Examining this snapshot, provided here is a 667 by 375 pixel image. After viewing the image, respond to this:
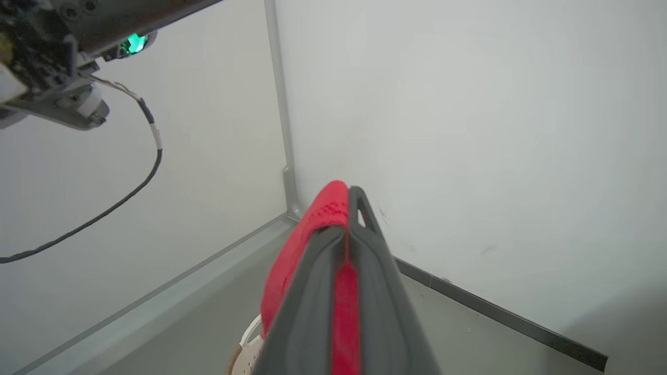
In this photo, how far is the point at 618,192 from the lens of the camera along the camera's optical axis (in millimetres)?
372

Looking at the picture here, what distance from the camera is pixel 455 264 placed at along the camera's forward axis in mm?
614

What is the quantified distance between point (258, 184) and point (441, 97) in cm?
53.3

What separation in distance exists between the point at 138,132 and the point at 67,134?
0.112 meters

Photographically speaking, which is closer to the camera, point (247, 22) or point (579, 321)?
point (579, 321)

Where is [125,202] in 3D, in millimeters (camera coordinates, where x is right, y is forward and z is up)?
(-441, 532, -37)

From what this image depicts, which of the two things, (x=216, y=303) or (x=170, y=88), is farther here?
(x=216, y=303)

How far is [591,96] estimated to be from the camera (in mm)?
355

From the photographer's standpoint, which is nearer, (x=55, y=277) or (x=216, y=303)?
(x=55, y=277)

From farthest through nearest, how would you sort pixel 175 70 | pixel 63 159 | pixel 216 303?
pixel 216 303 → pixel 175 70 → pixel 63 159

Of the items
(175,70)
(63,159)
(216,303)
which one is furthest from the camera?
(216,303)

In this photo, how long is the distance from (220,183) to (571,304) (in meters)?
0.817

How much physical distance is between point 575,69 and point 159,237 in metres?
0.850

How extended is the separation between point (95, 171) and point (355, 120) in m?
0.564

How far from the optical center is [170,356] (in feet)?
1.837

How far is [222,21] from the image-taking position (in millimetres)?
572

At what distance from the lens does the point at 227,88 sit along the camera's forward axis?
621mm

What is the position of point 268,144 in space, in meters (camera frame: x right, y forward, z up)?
(-0.191, 0.750, 0.120)

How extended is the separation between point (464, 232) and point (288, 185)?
20.73 inches

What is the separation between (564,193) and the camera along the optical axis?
42.0 centimetres

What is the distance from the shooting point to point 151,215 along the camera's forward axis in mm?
573

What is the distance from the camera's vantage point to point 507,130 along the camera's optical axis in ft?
1.454

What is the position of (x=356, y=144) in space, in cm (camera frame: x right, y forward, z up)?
(6.0, 67.5, 10.8)
